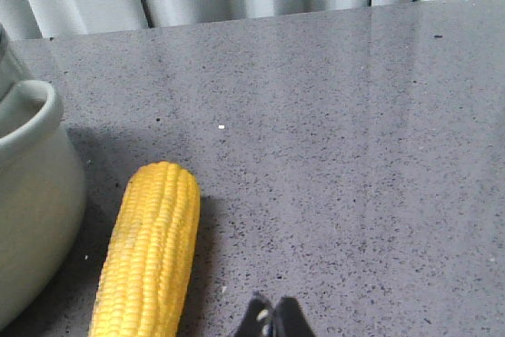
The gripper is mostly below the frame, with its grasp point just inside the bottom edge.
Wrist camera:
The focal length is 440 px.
Question: For alignment with the corn located at [144, 277], what lateral step should the arm take? Tell me briefly.
Answer: 0.066 metres to the left, roughly.

Question: gripper pushed 0.2 metres where it points... still short of the corn located at [144, 277]? (Y/N)
Answer: N

